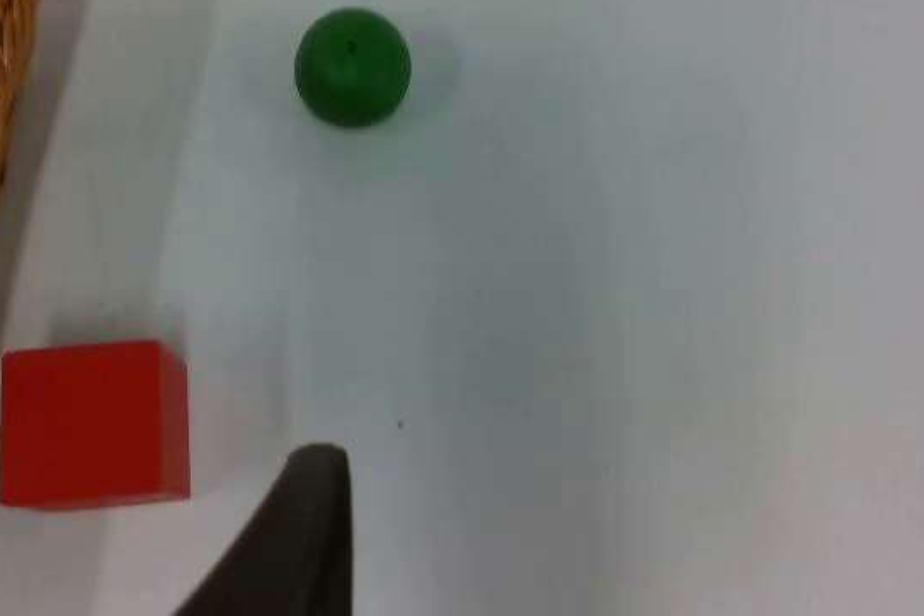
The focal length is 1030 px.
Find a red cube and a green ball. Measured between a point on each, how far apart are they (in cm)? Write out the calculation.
Red cube: pixel (92, 422), depth: about 32.5 cm
Green ball: pixel (353, 67), depth: about 38.0 cm
Difference in the image plane: about 14.4 cm
Depth difference = 38.0 - 32.5 = 5.5 cm
Distance = sqrt(difference in the image plane^2 + depth difference^2) = sqrt(14.4^2 + 5.5^2) = 15.4 cm
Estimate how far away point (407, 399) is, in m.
0.38
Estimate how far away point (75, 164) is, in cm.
40.4
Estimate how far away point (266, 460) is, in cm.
37.0
